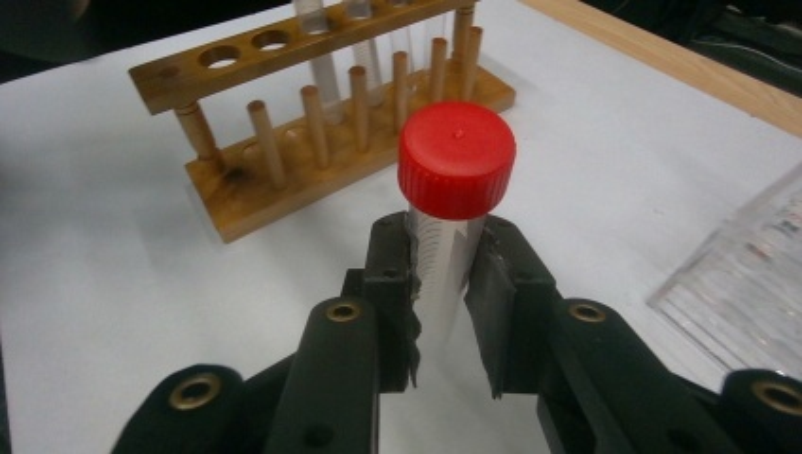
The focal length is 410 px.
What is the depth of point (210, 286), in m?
0.23
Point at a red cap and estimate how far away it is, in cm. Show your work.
Position in the image: (458, 140)
Opposite edges: (453, 219), (459, 103)
Apparent span = sqrt((459 - 453)^2 + (219 - 103)^2) = 116 px
Actual span: about 1.8 cm
Distance from the camera = focal length * actual span / apparent span = 410 * 1.8 / 116 = 6.4 cm
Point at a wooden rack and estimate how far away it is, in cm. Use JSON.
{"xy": [260, 176], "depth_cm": 26.2}
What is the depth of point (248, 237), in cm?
25.1
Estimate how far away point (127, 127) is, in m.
0.32
